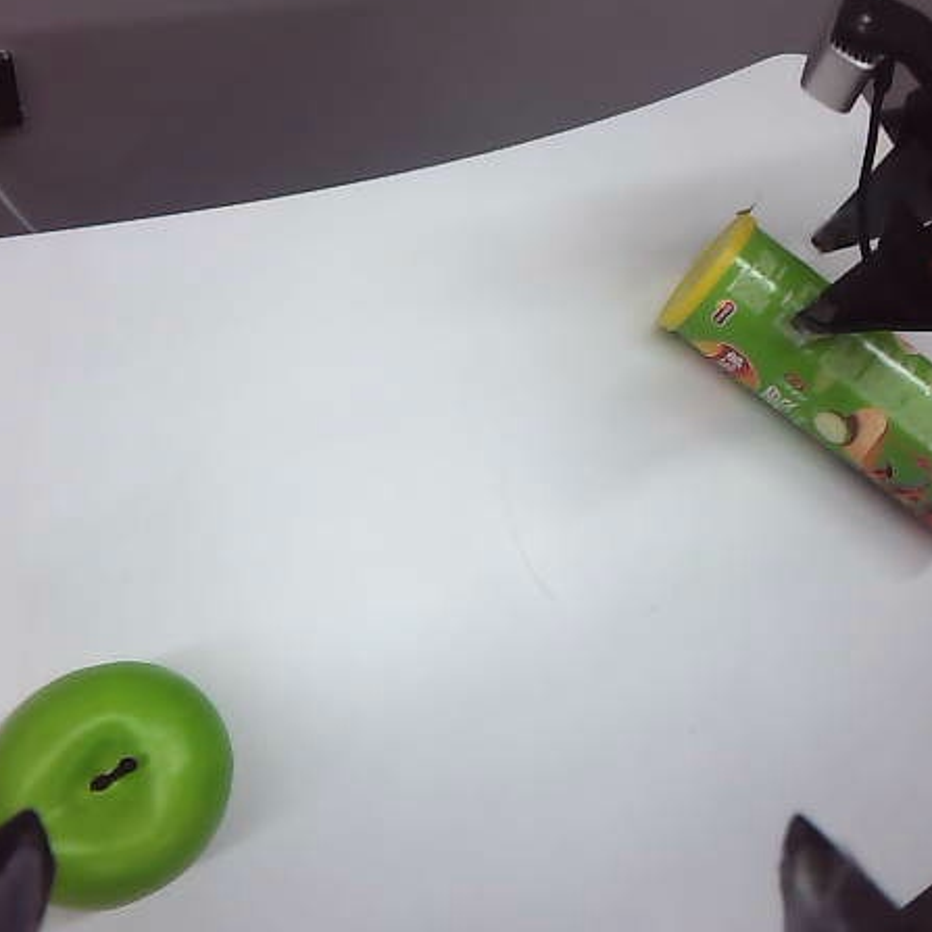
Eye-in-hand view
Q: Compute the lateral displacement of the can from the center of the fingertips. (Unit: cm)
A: 18.6 right
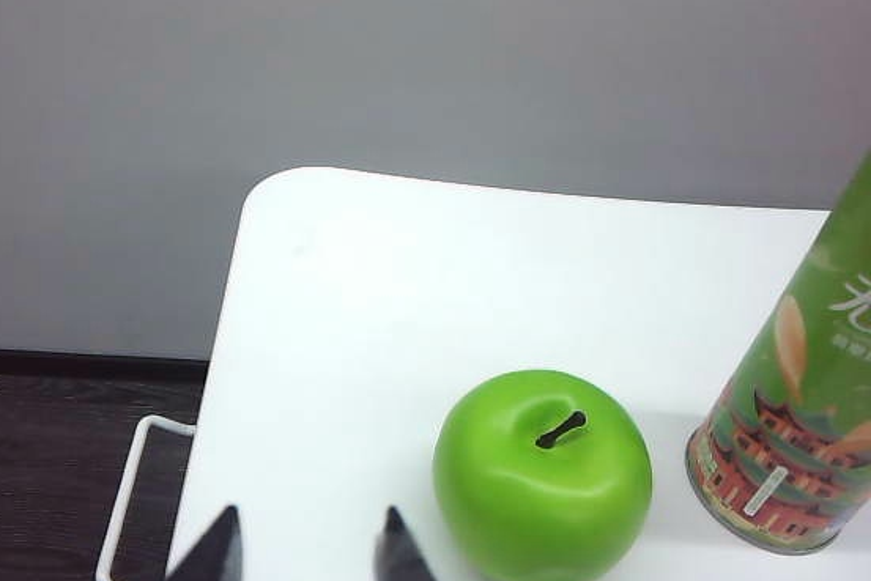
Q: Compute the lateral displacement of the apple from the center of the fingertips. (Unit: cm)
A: 6.5 right
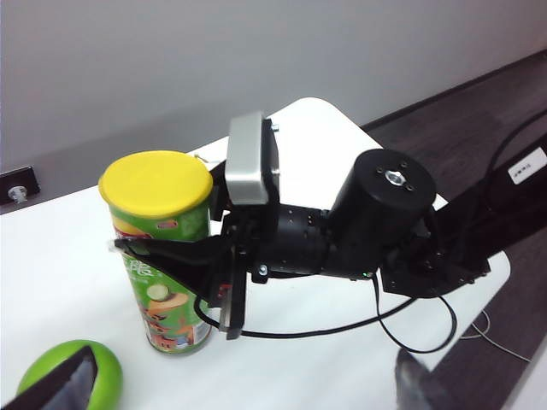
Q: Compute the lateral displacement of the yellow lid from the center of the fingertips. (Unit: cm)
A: 8.3 left
